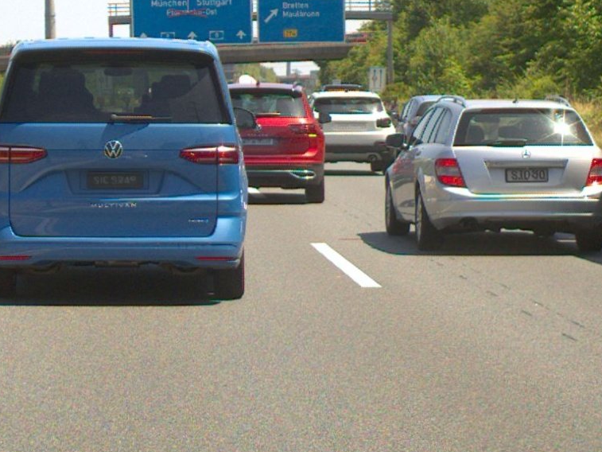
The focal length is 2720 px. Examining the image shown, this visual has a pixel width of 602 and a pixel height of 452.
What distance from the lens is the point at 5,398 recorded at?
13.4 m

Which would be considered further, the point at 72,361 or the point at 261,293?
the point at 261,293

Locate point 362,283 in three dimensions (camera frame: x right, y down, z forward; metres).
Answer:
(0.47, 0.44, 21.20)

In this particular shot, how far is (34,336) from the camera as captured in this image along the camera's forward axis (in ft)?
54.8

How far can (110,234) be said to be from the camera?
1875 centimetres

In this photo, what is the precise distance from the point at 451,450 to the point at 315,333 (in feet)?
18.1

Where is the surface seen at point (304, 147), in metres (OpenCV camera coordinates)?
(0.05, -1.03, 36.15)

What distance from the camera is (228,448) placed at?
38.6ft

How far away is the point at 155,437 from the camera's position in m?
12.0

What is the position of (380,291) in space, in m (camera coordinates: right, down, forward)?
(0.60, 0.49, 20.62)

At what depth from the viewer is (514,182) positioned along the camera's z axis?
2477 centimetres

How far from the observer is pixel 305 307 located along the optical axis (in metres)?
19.0

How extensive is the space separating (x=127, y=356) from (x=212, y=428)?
3.42m

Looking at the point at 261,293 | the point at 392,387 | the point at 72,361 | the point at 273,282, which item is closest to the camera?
the point at 392,387

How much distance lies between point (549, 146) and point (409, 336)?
824cm

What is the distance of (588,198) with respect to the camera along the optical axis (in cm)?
2480

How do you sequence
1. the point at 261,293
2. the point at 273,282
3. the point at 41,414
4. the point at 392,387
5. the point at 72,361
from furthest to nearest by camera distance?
the point at 273,282, the point at 261,293, the point at 72,361, the point at 392,387, the point at 41,414

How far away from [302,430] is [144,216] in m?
6.78

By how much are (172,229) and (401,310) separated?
1670 millimetres

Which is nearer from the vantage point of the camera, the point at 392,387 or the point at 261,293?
the point at 392,387

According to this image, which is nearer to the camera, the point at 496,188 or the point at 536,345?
the point at 536,345

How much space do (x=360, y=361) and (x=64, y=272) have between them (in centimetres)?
456

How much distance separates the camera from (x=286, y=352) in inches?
621
